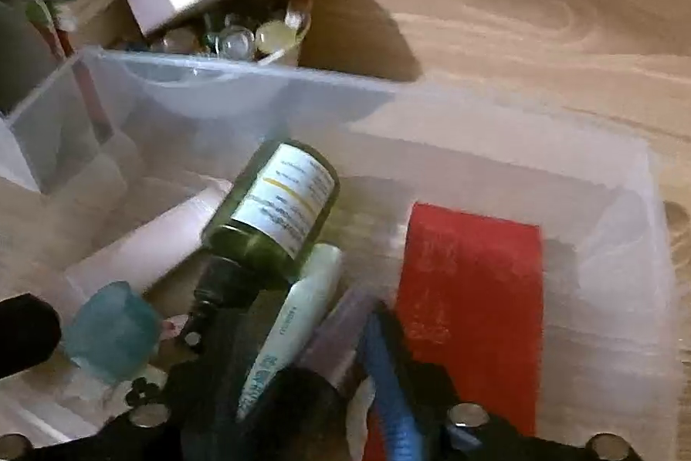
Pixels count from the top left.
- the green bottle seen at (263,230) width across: 3.9 centimetres.
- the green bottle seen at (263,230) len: 9.1 centimetres.
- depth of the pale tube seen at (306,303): 17.7 centimetres.
